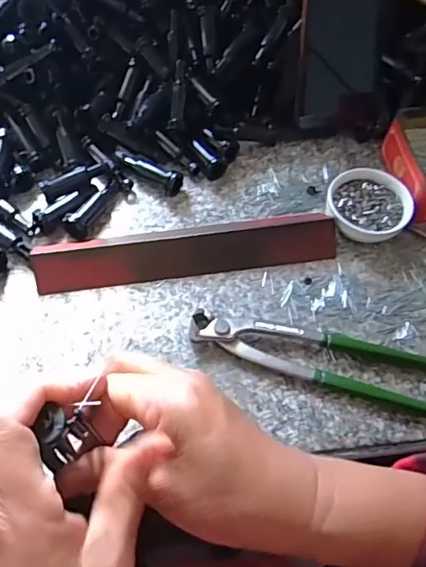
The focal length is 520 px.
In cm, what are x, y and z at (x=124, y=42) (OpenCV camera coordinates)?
(-9.5, -25.5, 53.9)

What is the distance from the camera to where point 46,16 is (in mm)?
477

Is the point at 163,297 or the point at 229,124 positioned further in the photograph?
the point at 229,124

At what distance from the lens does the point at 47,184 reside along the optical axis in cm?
46.2

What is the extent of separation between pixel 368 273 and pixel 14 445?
35.6cm

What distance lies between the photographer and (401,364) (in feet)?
1.39

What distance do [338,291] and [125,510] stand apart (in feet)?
0.96

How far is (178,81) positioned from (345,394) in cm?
32.7

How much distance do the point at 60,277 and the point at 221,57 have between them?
0.882 ft

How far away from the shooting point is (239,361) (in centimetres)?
41.3

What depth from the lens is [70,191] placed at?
18.51 inches

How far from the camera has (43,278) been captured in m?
0.43

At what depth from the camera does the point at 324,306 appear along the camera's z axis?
1.458ft

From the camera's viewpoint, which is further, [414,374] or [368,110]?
[368,110]

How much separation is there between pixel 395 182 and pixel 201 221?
0.18m

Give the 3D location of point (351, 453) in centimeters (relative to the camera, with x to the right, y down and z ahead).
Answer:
(10.0, 12.4, 38.9)

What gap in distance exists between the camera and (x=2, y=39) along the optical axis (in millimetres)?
468

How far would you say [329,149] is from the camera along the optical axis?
1.772ft

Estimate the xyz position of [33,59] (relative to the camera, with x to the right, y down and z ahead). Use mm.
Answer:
(-168, -208, 468)

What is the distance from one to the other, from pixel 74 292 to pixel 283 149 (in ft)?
0.85
